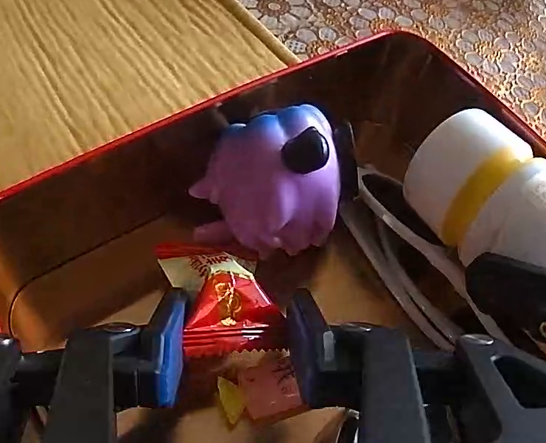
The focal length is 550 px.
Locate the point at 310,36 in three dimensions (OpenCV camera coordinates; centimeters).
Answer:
(2.2, -10.3, 29.6)

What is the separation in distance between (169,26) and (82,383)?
0.243 meters

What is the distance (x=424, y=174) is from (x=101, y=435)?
5.41 inches

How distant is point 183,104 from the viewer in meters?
0.253

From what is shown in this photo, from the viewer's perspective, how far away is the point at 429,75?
208 millimetres

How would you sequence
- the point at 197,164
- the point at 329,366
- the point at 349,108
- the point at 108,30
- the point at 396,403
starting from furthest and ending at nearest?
the point at 108,30
the point at 349,108
the point at 197,164
the point at 329,366
the point at 396,403

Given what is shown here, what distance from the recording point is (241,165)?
0.168 meters

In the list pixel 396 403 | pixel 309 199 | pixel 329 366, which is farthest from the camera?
pixel 309 199

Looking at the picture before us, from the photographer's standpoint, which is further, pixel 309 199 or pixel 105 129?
pixel 105 129

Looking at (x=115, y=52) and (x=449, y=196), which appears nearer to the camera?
(x=449, y=196)

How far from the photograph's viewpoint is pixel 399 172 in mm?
238

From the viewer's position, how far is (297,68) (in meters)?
0.181

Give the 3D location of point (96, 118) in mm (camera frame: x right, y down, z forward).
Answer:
(-81, -46, 241)

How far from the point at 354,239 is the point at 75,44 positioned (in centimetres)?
17.7

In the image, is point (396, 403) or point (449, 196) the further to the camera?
point (449, 196)

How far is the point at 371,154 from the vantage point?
238 millimetres

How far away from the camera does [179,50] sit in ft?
0.896

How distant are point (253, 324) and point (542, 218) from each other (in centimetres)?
8.7

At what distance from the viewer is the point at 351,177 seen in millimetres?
191

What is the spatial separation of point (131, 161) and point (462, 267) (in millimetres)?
114

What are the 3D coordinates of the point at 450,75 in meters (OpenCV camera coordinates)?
(0.069, -0.055, 0.200)

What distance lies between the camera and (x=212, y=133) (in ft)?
0.590
